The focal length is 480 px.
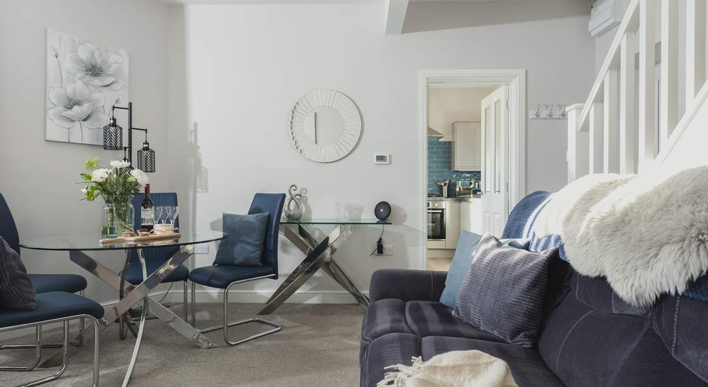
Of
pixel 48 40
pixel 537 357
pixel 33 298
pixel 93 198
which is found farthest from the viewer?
pixel 48 40

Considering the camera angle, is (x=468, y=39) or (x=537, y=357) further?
(x=468, y=39)

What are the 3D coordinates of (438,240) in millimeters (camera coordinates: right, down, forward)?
(1214, 677, 6844)

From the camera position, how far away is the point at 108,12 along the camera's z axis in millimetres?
3875

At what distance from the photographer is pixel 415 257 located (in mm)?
4312

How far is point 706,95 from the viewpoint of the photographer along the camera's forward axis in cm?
134

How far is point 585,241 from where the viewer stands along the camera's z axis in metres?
1.39

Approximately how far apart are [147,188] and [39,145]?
1.02m

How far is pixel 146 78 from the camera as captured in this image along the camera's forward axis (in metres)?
4.16

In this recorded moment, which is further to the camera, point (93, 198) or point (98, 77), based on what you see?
point (98, 77)

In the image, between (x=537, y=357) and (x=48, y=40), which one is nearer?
(x=537, y=357)

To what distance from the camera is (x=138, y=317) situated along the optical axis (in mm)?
3611

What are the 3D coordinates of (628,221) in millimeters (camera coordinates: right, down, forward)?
(713, 74, 1241)

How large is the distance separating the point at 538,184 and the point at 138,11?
3.80 metres

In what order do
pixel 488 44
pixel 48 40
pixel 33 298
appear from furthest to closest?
pixel 488 44 → pixel 48 40 → pixel 33 298

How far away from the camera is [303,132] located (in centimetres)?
431

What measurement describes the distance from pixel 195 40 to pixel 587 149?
3.42 metres

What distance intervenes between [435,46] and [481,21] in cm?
47

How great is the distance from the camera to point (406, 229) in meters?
4.29

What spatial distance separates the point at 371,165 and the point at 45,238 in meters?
2.52

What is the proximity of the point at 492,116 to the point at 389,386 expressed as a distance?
12.8 feet

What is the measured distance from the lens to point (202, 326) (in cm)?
349

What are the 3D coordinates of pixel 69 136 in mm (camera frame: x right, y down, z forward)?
(-2130, -425, 3578)
